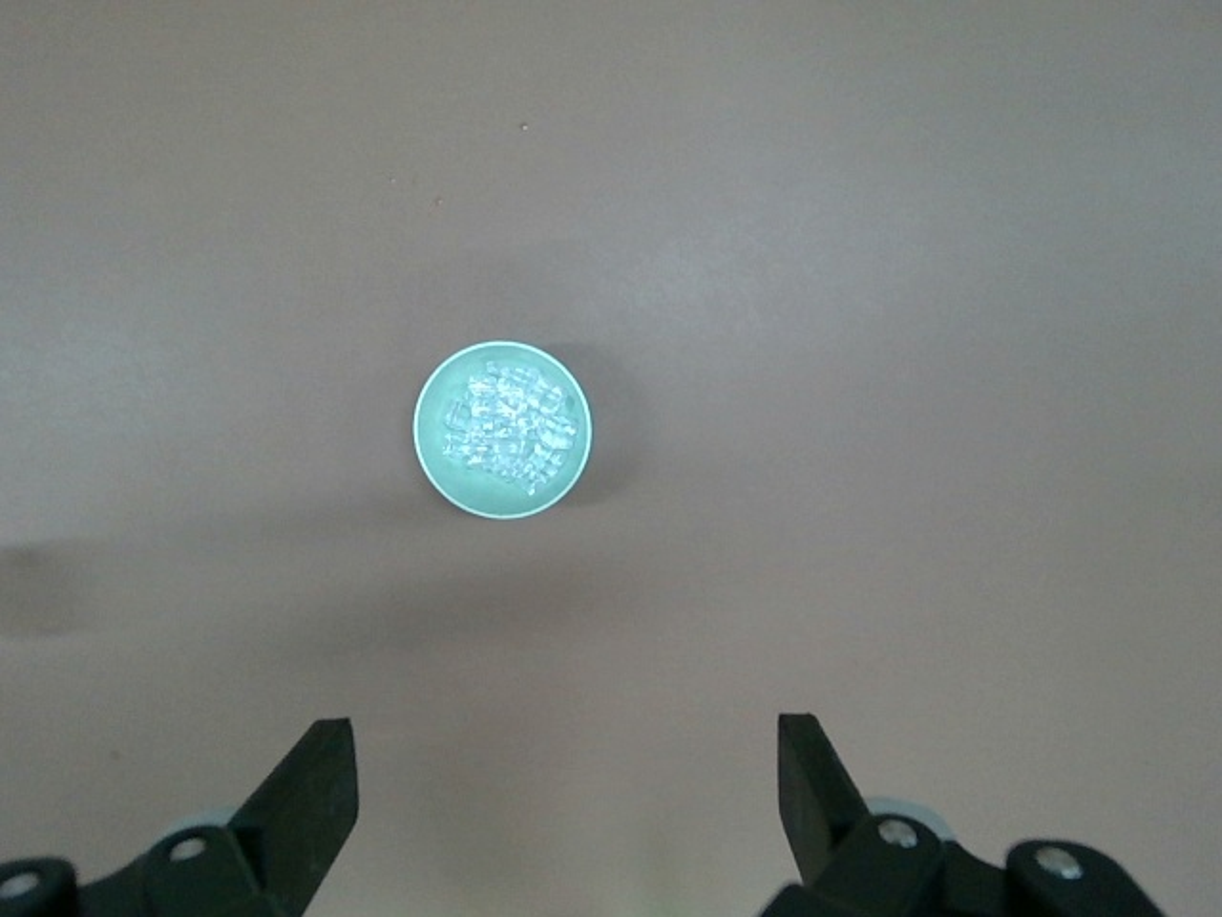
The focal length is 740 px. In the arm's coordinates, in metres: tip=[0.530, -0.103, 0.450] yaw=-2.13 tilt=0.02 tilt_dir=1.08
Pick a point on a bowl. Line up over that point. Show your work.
Bowl: at (424, 436)
Where the gripper would land: (609, 469)
Gap right in the image ≈ -0.142 m
Gap up in the image ≈ 0.033 m
Image right, in the arm's axes = (cos(yaw), sin(yaw)) = (cos(-2.13), sin(-2.13)) = (-0.531, -0.848)
Image up, in the arm's axes = (-sin(yaw), cos(yaw)) = (0.848, -0.531)
Move = gap right × image right + gap up × image up = -0.142 × (-0.531, -0.848) + 0.033 × (0.848, -0.531) = (0.103, 0.103) m
Goal = tip + move = (0.530, -0.103) + (0.103, 0.103) = (0.633, 0.000) m
Length of the move = √(0.103² + 0.103²) = 0.146 m
Lined up already (within 0.02 m)? 0.146 ≥ 0.02, so no
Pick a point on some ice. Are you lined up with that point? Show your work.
Ice: at (501, 426)
Where the gripper would land: (609, 469)
Gap right in the image ≈ -0.085 m
Gap up in the image ≈ 0.039 m
Image right, in the arm's axes = (cos(yaw), sin(yaw)) = (cos(-2.13), sin(-2.13)) = (-0.531, -0.848)
Image up, in the arm's axes = (-sin(yaw), cos(yaw)) = (0.848, -0.531)
Move = gap right × image right + gap up × image up = -0.085 × (-0.531, -0.848) + 0.039 × (0.848, -0.531) = (0.078, 0.051) m
Goal = tip + move = (0.530, -0.103) + (0.078, 0.051) = (0.608, -0.052) m
Length of the move = √(0.078² + 0.051²) = 0.093 m
Lined up (within 0.02 m)? 0.093 ≥ 0.02, so no
